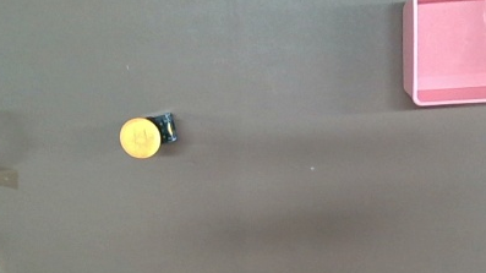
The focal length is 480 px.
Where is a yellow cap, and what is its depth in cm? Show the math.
Position in the image: (140, 136)
Endpoints: (120, 138), (159, 138)
Span in the image = 159 - 120 = 39 px
True span ≈ 3.8 cm
Distance from the camera = focal length × true span / span in the image = 480 × 3.8 / 39 = 46.8 cm
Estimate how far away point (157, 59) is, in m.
0.509
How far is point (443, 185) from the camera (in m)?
0.544
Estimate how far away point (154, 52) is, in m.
0.508
